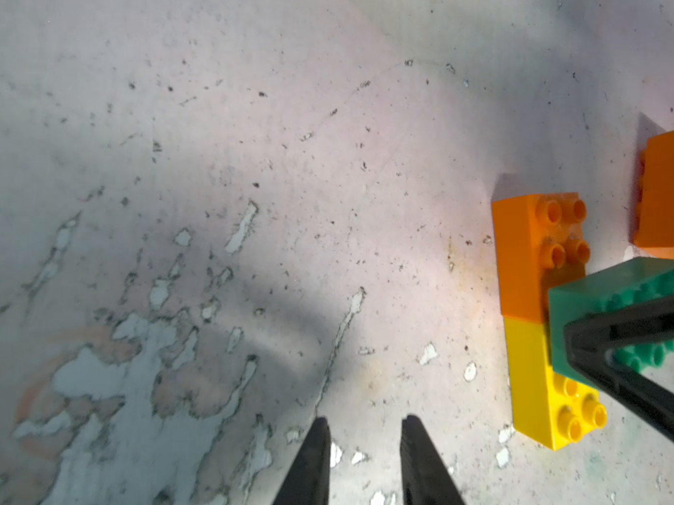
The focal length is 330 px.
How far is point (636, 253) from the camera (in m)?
0.19
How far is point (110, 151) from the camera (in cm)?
9.0
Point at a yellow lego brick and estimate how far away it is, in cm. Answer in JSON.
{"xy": [559, 410], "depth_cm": 13.2}
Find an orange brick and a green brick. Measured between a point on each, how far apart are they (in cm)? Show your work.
Orange brick: at (542, 252), depth ≈ 12.9 cm
Green brick: at (645, 279), depth ≈ 11.5 cm
Difference across the image ≈ 2.9 cm
Depth difference = 12.9 - 11.5 = 1.4 cm
Straight-line distance = √(difference across the image² + depth difference²) = √(2.9² + 1.4²) = 3.2 cm
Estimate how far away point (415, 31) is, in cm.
13.3
